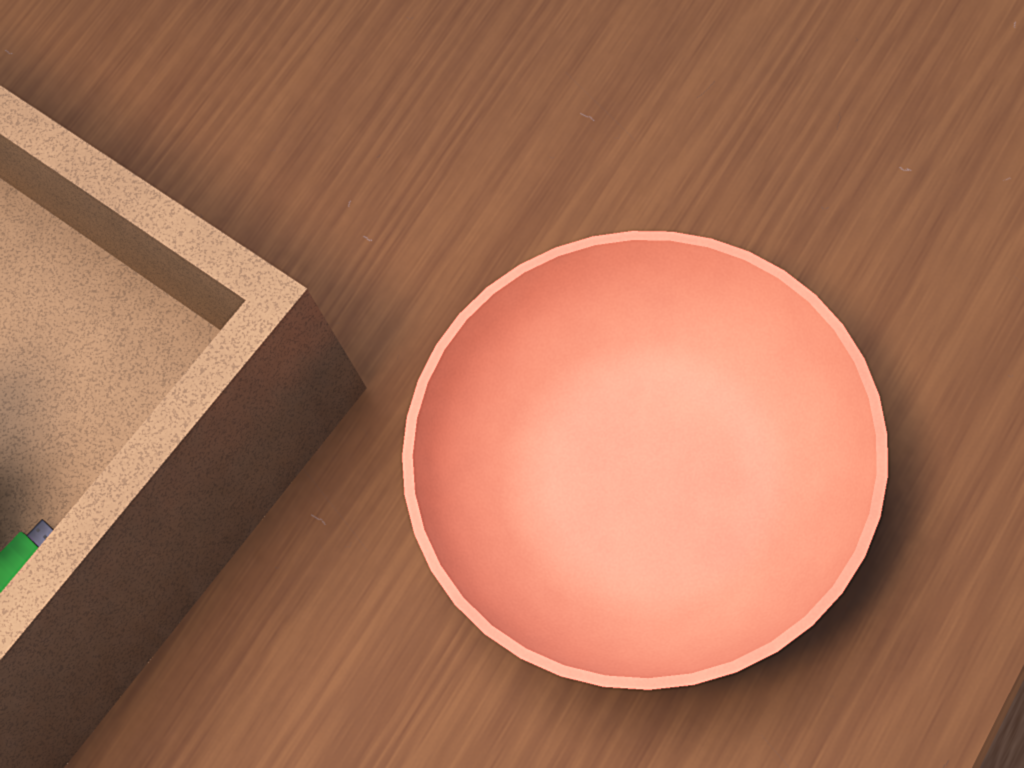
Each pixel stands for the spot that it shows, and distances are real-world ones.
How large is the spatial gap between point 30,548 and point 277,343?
0.12 m

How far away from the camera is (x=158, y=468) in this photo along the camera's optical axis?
378mm

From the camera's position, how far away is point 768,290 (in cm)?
42.3

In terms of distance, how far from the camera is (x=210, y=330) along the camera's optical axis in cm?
47.3

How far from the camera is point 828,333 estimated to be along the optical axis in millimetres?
412

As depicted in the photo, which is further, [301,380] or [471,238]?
[471,238]

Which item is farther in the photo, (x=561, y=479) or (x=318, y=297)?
(x=318, y=297)

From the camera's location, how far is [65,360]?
47.5 centimetres

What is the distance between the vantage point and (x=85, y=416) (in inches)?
18.37

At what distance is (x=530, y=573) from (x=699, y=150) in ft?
0.52

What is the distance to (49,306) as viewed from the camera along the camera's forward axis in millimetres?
484

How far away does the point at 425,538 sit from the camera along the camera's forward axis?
1.320ft

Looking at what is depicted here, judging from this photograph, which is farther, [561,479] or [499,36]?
[499,36]

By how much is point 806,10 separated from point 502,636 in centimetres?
24.8

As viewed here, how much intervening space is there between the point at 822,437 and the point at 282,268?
0.619 ft

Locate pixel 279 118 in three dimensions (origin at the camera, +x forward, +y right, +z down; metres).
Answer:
(0.504, -0.083, -0.094)

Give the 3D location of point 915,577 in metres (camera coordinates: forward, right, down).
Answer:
(0.416, 0.118, 0.057)
